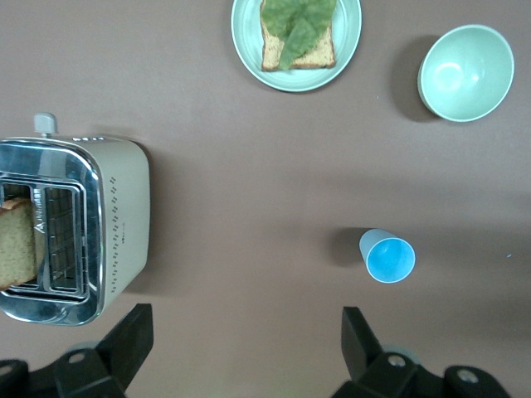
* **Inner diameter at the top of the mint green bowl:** 12.5 cm
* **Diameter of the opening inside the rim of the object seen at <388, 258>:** 6.7 cm
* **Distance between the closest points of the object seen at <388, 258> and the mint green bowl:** 19.8 cm
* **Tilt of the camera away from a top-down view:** 12 deg
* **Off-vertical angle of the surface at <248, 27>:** 87 deg
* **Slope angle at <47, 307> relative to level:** 2 deg
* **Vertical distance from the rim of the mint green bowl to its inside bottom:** 4.0 cm
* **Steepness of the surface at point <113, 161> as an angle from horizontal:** 89 deg
